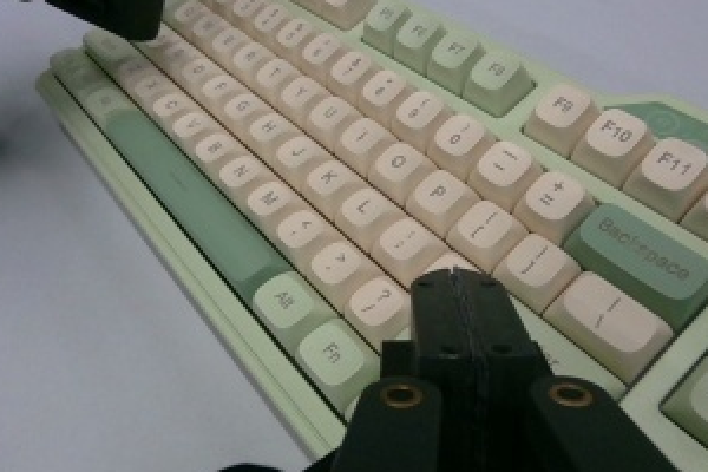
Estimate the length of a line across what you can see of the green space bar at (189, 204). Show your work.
Actual span ~ 1.8 cm
Endpoints: (174, 219), (212, 183)
Span in the image = sqrt((212 - 174)**2 + (219 - 183)**2) = 52 px
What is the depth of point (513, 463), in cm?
7.5
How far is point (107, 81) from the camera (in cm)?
23.0
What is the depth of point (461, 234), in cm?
14.9
